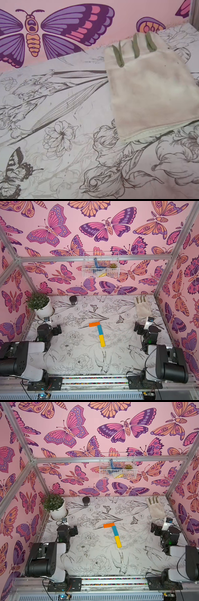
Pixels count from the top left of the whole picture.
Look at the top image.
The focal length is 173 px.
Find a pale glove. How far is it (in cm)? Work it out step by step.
Position in the image: (154, 92)
Endpoints: (110, 96), (189, 70)
Span in the image = √((189 - 110)² + (96 - 70)²) = 83 px
Actual span ≈ 13.1 cm
Depth = focal length × actual span / span in the image = 173 × 13.1 / 83 = 27.3 cm
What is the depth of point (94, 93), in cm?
31.2
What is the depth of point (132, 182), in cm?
19.6
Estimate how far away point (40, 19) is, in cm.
40.5
